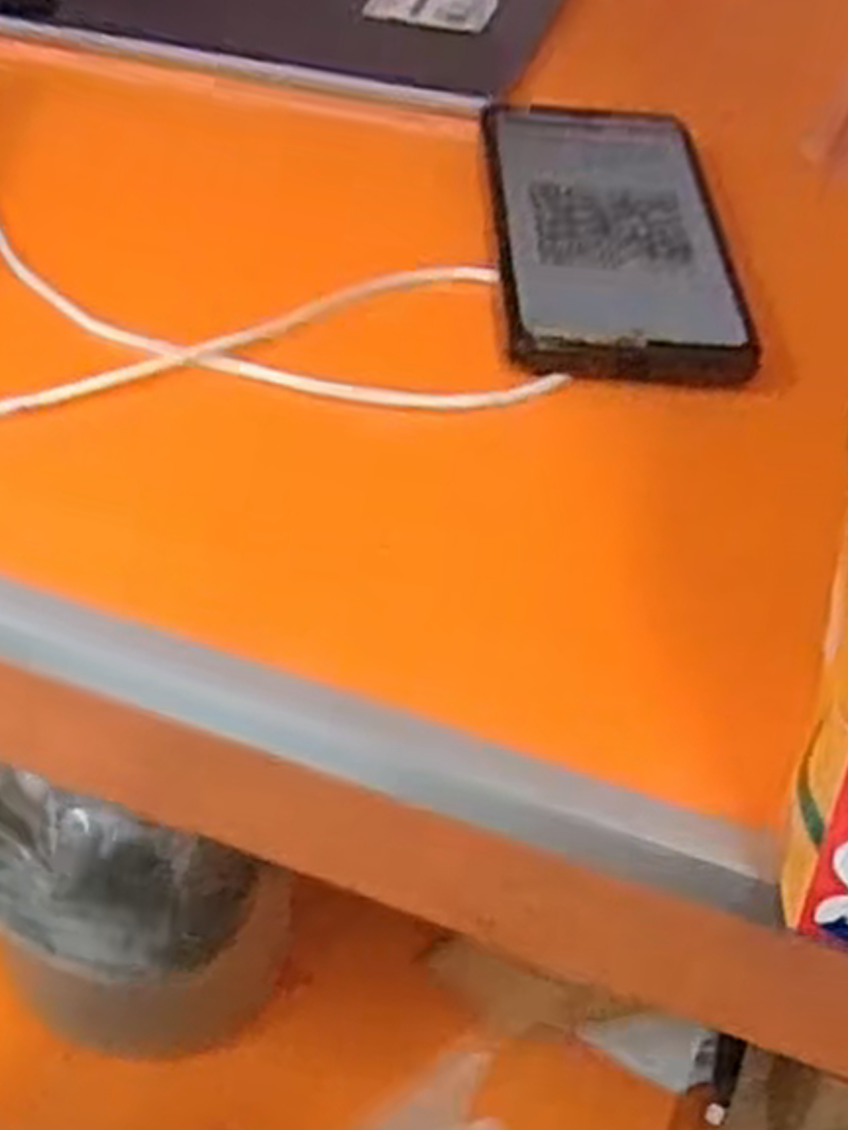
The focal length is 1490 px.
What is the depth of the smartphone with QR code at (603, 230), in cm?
51.9
